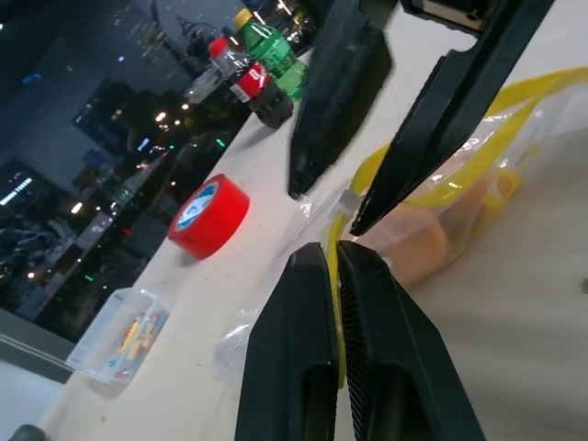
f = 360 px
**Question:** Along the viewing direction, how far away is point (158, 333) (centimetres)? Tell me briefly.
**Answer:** From the viewpoint of this photo, point (158, 333) is 40.6 cm away.

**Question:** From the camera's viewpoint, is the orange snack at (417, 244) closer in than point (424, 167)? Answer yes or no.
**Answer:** no

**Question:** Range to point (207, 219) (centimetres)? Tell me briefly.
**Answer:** Point (207, 219) has a depth from the camera of 42.3 cm.

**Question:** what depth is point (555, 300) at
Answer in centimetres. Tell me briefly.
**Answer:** Along the camera's viewing axis, point (555, 300) is 14.6 cm out.

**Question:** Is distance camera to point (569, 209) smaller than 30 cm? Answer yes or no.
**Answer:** yes

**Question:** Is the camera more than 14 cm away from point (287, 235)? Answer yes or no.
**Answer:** yes

